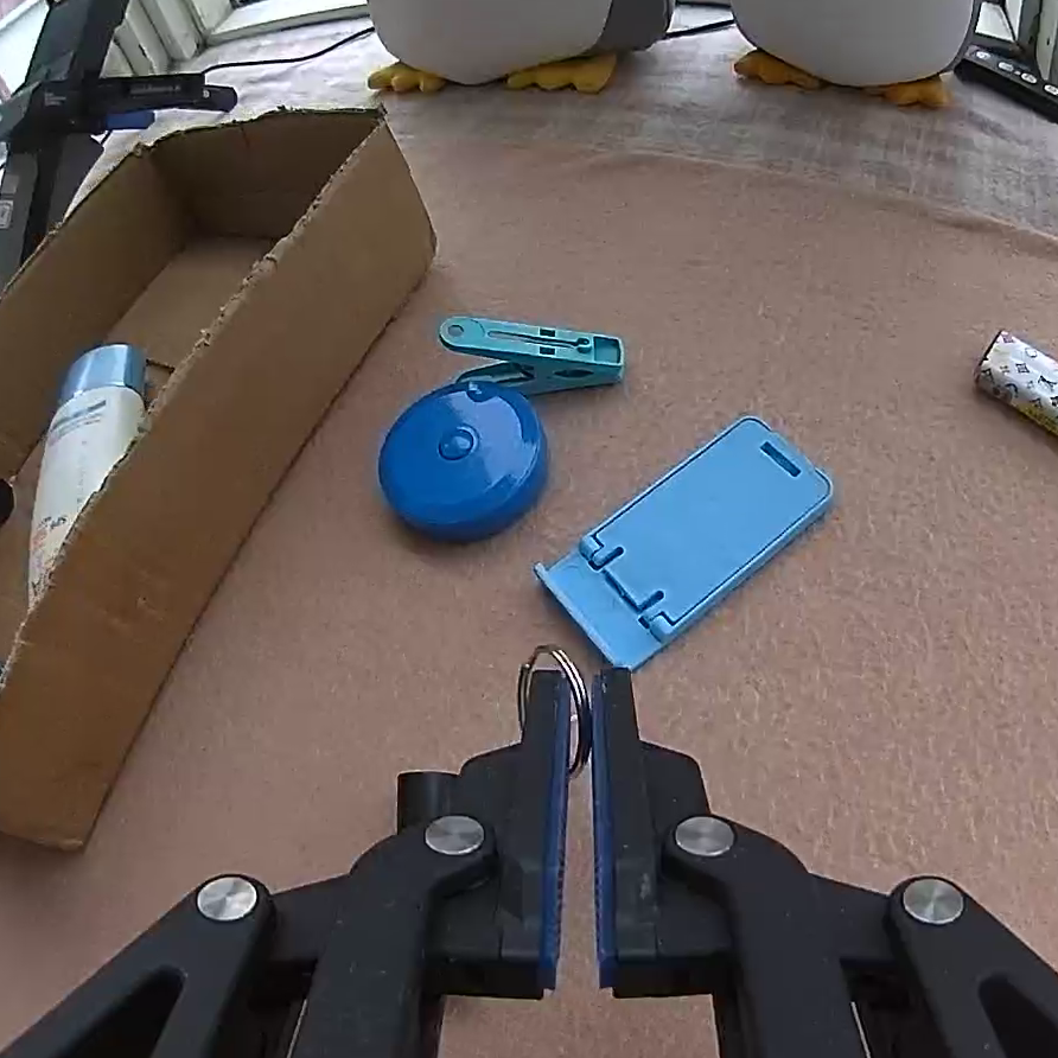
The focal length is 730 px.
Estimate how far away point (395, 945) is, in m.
0.060
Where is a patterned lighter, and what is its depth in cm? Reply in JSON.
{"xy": [1020, 376], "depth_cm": 18.9}
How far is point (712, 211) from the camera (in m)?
0.261
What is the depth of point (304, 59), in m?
0.444
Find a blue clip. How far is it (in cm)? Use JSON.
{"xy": [539, 359], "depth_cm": 21.6}
